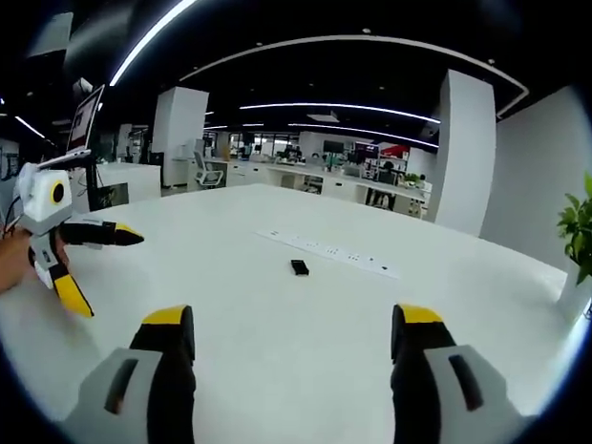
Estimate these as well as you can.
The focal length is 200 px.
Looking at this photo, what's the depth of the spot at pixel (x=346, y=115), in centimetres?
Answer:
461.7 centimetres
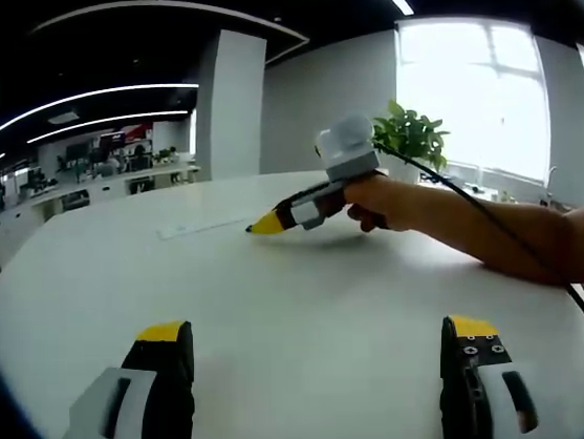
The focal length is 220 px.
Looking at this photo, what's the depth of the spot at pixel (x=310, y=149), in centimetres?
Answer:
303.4 centimetres
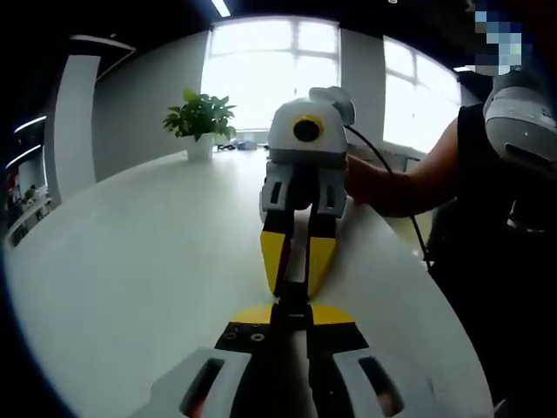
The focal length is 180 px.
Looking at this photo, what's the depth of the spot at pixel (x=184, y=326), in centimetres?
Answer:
10.6 centimetres
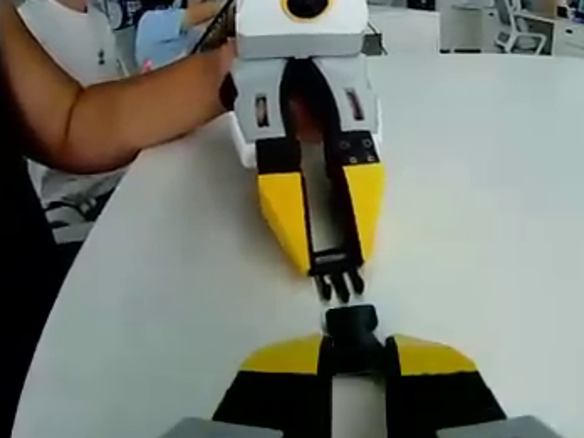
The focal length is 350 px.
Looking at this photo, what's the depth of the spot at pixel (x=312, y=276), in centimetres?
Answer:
16.7 centimetres
